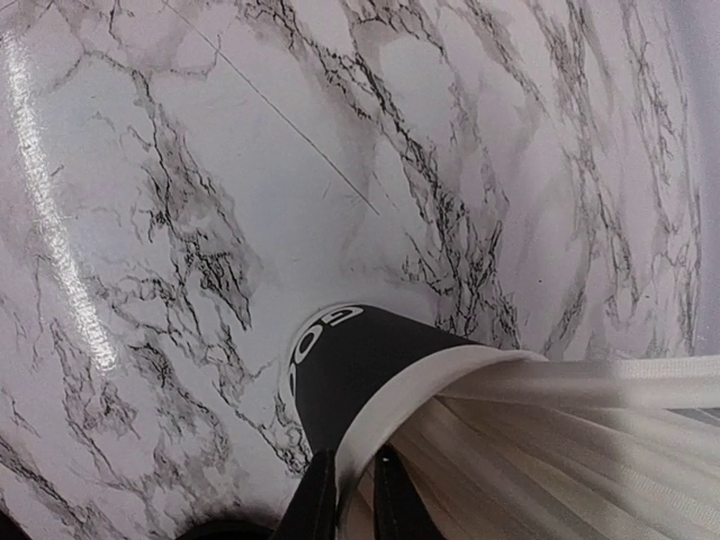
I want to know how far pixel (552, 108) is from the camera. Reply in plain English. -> That's 22.4 cm.
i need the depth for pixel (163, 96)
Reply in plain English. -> About 15.2 cm.
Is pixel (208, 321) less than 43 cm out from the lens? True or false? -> true
